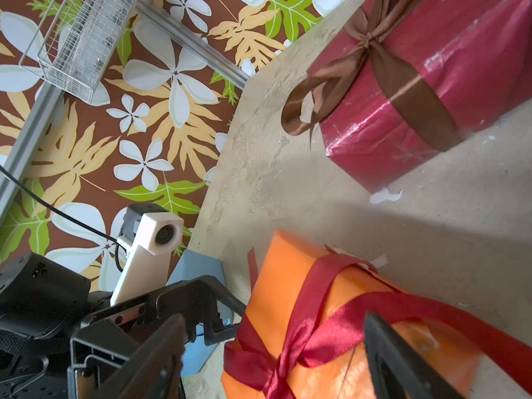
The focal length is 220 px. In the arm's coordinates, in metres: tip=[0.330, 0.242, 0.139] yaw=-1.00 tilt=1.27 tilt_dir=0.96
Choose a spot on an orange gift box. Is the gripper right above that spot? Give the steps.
Orange gift box: at (339, 378)
Spot straight below the gripper: (336, 335)
Offset right in the image ~ -0.005 m
Offset up in the image ~ -0.017 m
Image right, in the arm's axes = (cos(yaw), sin(yaw)) = (cos(-1.00), sin(-1.00)) = (0.540, -0.841)
Image up, in the arm's axes = (-sin(yaw), cos(yaw)) = (0.841, 0.540)
Move = offset right * image right + offset up * image up = -0.005 * (0.540, -0.841) + (-0.017) * (0.841, 0.540) = (-0.017, -0.005) m
Target = tip + move = (0.330, 0.242) + (-0.017, -0.005) = (0.313, 0.237) m
Distance to move = sqrt((-0.017)**2 + (-0.005)**2) = 0.018 m
Lined up (within 0.02 m)? 0.018 < 0.02, so yes
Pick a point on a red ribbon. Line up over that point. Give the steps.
Red ribbon: at (315, 344)
Spot straight below the gripper: (336, 335)
Offset right in the image ~ -0.015 m
Offset up in the image ~ -0.002 m
Image right, in the arm's axes = (cos(yaw), sin(yaw)) = (cos(-1.00), sin(-1.00)) = (0.540, -0.841)
Image up, in the arm's axes = (-sin(yaw), cos(yaw)) = (0.841, 0.540)
Move = offset right * image right + offset up * image up = -0.015 * (0.540, -0.841) + (-0.002) * (0.841, 0.540) = (-0.010, 0.012) m
Target = tip + move = (0.330, 0.242) + (-0.010, 0.012) = (0.320, 0.254) m
Distance to move = sqrt((-0.010)**2 + 0.012**2) = 0.016 m
Lined up to begin with (within 0.02 m)? 0.016 < 0.02, so yes
